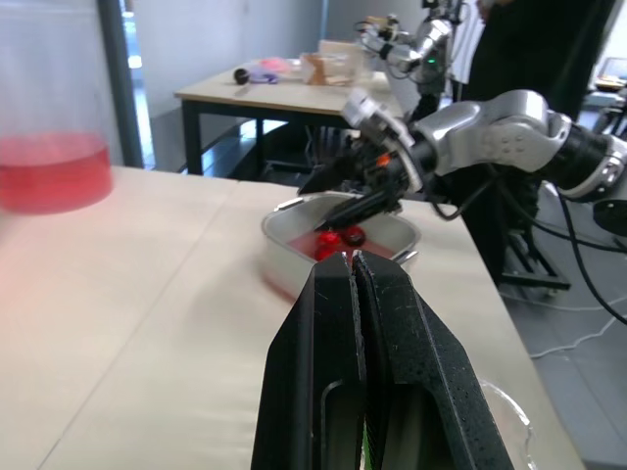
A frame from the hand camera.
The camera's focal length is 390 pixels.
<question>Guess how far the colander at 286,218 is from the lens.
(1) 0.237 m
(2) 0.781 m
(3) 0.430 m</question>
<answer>(3)</answer>
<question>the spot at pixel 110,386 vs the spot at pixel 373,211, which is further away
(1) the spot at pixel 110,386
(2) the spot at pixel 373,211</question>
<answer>(2)</answer>
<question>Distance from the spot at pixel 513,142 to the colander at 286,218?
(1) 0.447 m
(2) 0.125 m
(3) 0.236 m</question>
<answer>(3)</answer>
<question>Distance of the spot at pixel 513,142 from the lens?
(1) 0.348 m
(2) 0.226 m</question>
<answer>(1)</answer>
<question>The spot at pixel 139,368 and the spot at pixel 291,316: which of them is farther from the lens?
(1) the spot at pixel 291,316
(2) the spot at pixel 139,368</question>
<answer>(2)</answer>
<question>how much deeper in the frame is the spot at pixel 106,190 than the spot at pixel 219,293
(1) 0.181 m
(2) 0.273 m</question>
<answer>(1)</answer>
